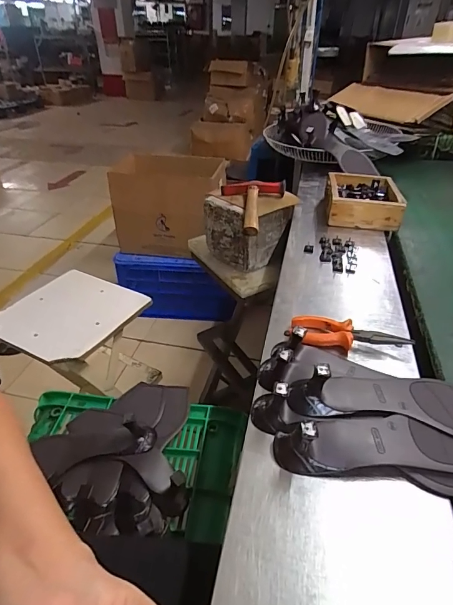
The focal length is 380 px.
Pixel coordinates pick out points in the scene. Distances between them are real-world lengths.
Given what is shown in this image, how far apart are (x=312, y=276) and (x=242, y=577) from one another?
467mm

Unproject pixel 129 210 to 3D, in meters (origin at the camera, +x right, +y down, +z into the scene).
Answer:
(-0.416, -0.396, 1.624)

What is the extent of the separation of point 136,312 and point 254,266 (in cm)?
32.7

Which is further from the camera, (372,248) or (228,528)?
(372,248)

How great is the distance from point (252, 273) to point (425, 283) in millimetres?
361

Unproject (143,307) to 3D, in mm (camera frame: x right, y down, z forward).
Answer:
(-215, 12, 985)

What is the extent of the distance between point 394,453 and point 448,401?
0.352ft

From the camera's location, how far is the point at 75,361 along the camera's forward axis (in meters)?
0.845

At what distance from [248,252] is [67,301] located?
497 mm

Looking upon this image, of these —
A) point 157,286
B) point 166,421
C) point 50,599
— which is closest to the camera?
point 50,599

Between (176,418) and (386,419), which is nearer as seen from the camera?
(386,419)

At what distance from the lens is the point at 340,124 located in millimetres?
1183

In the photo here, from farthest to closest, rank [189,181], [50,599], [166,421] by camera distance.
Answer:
[189,181] > [166,421] > [50,599]

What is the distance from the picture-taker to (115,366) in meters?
1.240

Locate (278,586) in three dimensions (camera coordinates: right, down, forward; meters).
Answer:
(0.041, 0.224, 0.309)

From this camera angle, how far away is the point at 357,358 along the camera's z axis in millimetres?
510

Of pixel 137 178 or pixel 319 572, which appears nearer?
pixel 319 572

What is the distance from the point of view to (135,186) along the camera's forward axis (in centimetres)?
155.9

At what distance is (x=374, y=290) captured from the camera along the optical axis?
63.0 centimetres

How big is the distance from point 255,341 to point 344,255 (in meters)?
0.827

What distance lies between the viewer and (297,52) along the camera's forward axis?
1684 mm

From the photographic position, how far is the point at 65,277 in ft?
3.469

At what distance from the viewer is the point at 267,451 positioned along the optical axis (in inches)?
15.89
